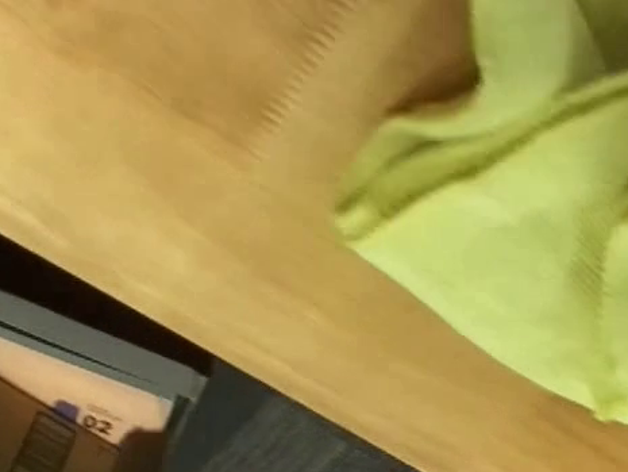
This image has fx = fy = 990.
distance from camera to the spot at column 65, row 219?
approximately 0.333m
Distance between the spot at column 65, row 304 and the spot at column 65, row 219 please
approximately 0.514m
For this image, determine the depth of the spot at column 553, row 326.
approximately 0.297m
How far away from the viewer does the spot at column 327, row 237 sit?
approximately 0.328m
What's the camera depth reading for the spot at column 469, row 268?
approximately 0.287m
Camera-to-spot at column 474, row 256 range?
approximately 0.284m
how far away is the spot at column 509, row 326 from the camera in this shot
approximately 0.300m
